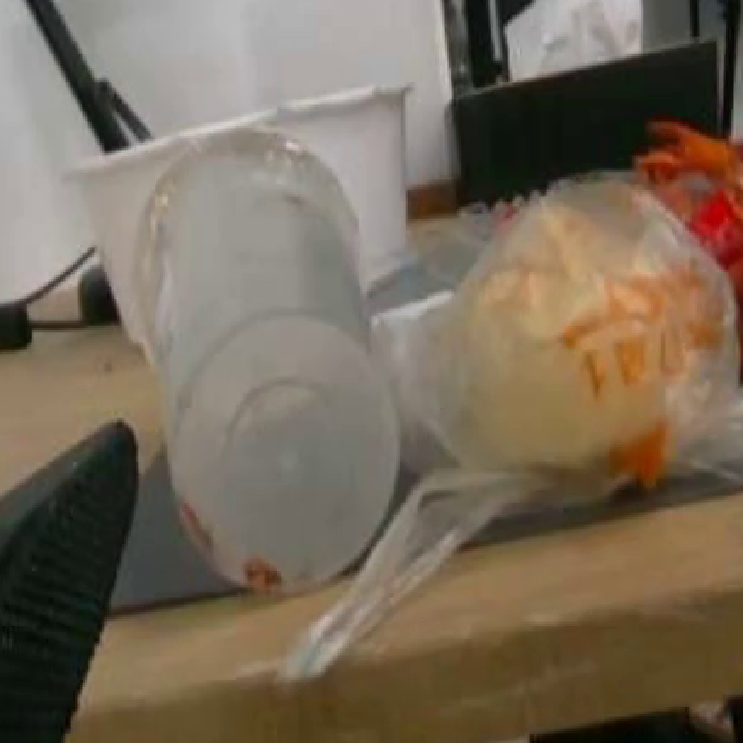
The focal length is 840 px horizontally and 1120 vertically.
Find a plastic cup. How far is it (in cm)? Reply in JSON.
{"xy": [249, 300], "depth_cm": 20.3}
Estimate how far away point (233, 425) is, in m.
0.195
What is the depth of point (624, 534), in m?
0.203
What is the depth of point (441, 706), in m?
0.183
